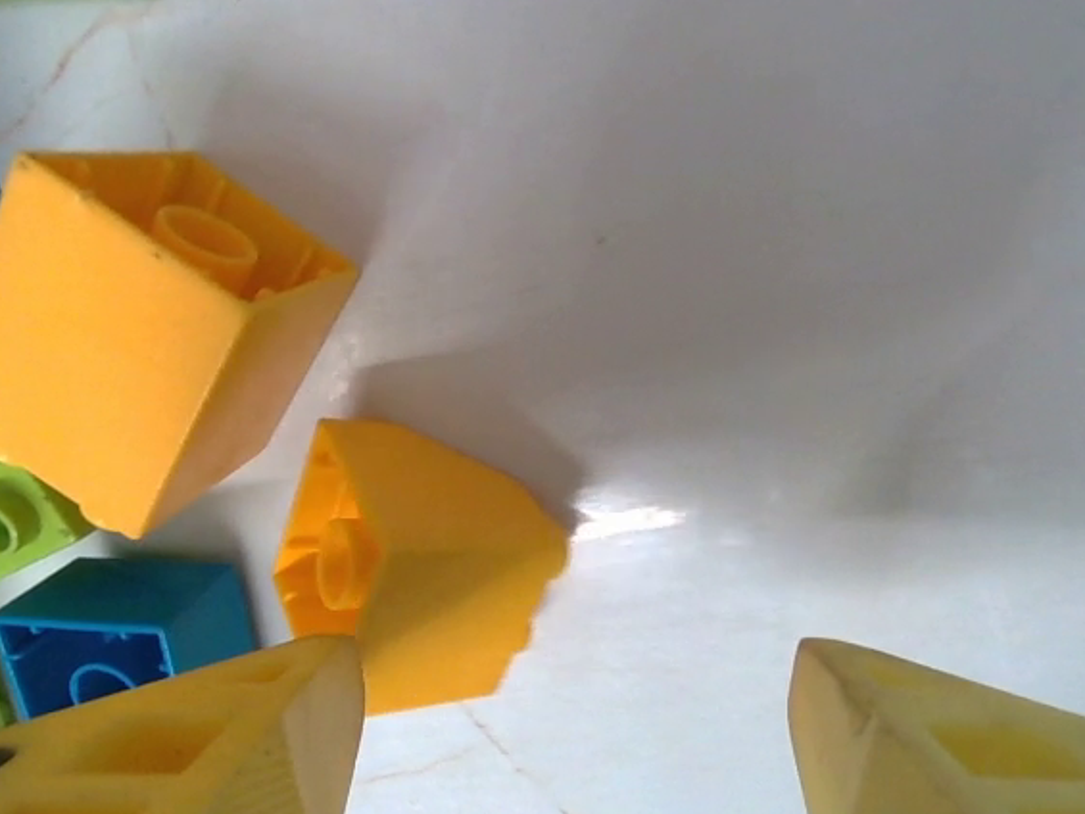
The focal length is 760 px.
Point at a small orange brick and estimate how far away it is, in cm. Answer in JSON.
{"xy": [417, 576], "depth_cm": 10.1}
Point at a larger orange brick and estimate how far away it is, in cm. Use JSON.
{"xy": [139, 331], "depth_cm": 8.9}
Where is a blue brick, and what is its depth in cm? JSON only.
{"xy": [110, 644], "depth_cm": 12.2}
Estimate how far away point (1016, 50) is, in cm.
9.2
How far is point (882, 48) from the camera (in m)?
0.094
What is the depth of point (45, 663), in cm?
12.3
